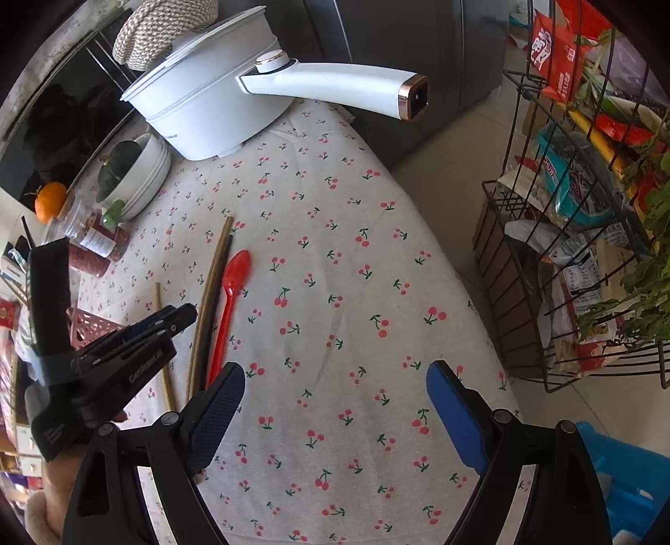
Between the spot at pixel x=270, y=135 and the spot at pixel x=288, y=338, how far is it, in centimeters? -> Just about 27.5 centimeters.
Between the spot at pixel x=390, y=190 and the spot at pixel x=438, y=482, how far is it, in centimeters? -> Just about 24.8 centimeters.
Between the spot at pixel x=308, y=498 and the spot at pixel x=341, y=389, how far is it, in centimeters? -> Just about 9.7 centimeters.
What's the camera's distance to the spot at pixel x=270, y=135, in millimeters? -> 297 millimeters or so.
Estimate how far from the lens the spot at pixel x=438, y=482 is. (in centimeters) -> I'd estimate 13.7 centimeters.
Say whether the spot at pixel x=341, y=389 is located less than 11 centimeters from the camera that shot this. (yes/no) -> no
